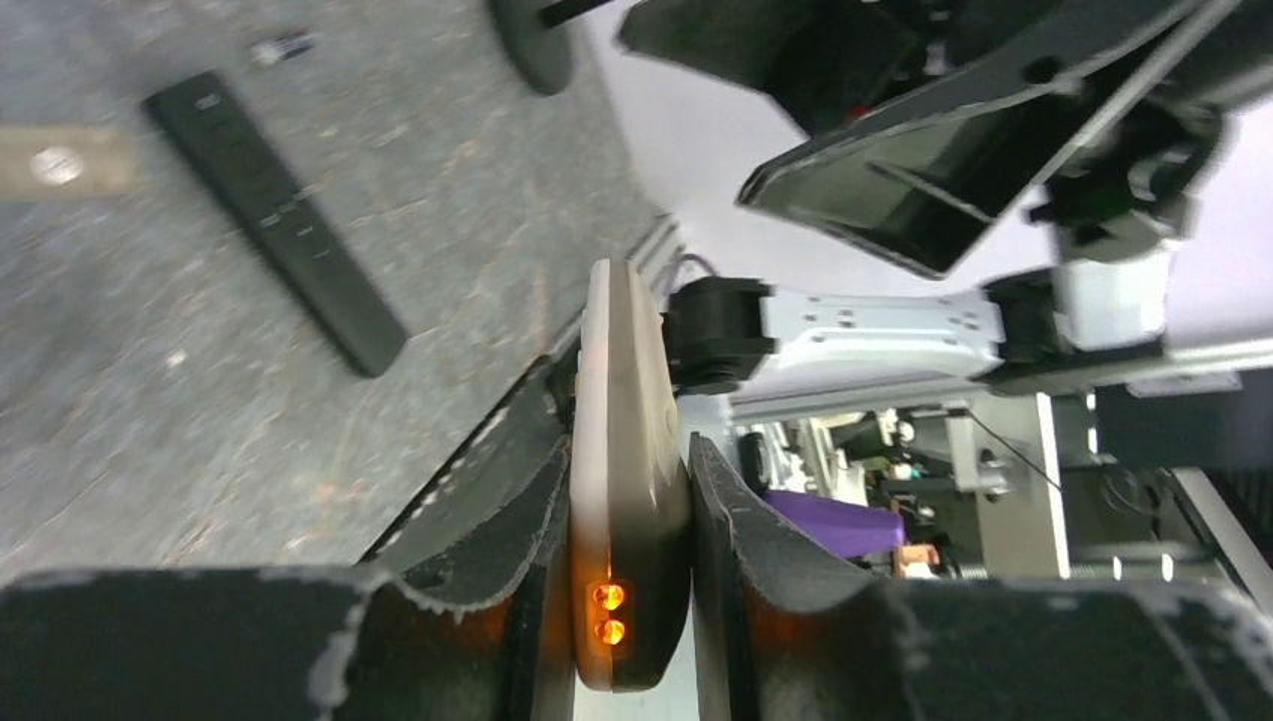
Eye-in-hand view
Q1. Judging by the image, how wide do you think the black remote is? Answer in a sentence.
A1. From the image, the width of the black remote is estimated at 3.2 centimetres.

